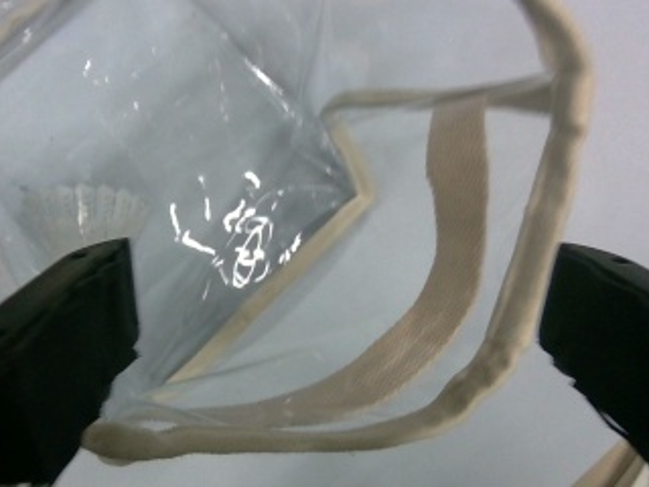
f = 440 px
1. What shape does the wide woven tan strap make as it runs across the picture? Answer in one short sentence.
It bends in a smooth curve, a bit like the letter J.
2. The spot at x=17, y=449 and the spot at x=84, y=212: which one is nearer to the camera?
spot at x=17, y=449
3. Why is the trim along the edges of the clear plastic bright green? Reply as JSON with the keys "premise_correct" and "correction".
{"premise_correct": false, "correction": "The trim is beige, not bright green."}
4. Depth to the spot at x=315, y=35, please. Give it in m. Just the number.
0.283
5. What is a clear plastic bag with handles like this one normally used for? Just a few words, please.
Carrying and storing things
